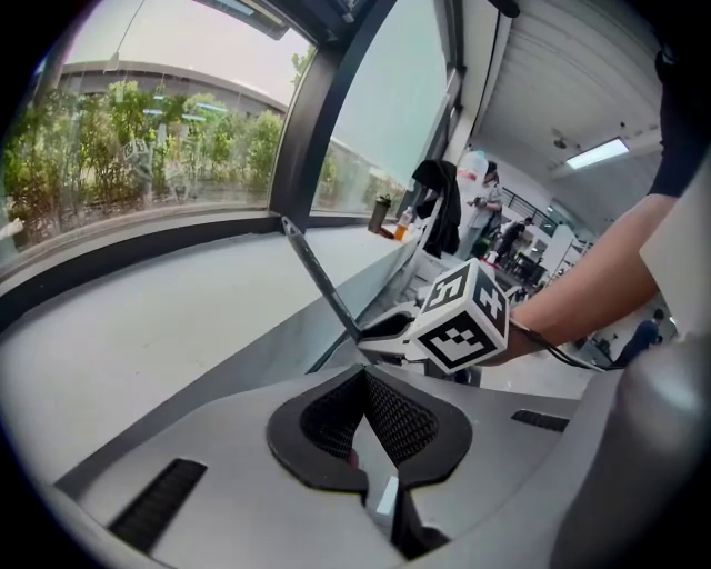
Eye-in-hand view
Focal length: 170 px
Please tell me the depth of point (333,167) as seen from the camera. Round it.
Around 64 cm.
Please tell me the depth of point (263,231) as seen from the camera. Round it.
Around 42 cm.
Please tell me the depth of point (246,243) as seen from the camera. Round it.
Around 35 cm.
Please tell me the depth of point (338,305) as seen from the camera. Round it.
Around 22 cm.
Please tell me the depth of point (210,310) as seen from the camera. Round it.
Around 18 cm.
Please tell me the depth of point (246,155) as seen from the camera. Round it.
Around 33 cm.
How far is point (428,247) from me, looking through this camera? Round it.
77 cm from the camera.
